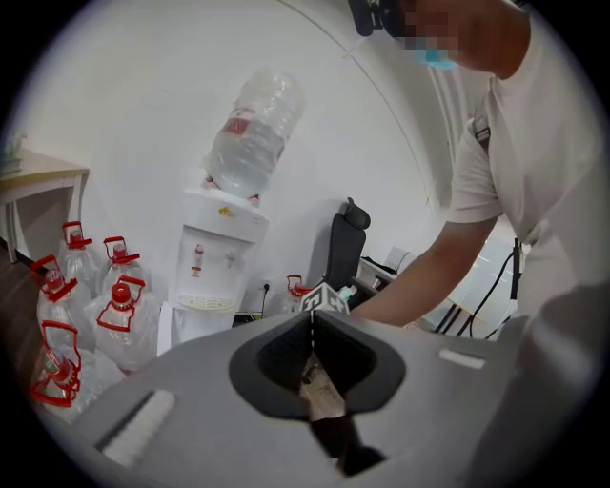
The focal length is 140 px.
<question>what is distance of pixel 198,234 to the camera
I need it in cm. Roughly is fine. Reply in plain English.</question>
<answer>I'd say 39 centimetres.</answer>
<question>distance camera pixel 386,182
I need it in cm. Roughly is fine. Reply in plain English.</question>
<answer>Roughly 123 centimetres.</answer>
<question>Pixel 241,250 is how far from the camera (cm)? Roughly is fine. Reply in plain English.</question>
<answer>Roughly 49 centimetres.</answer>
<question>I'd like to know which is nearer the camera: pixel 195,127 or pixel 329,224. Reply in plain English.</question>
<answer>Pixel 195,127, I think.</answer>
<question>Check the photo: how much farther is pixel 399,142 than pixel 215,247 (cm)? Roughly is fine. Reply in plain English.</question>
<answer>by 71 centimetres</answer>
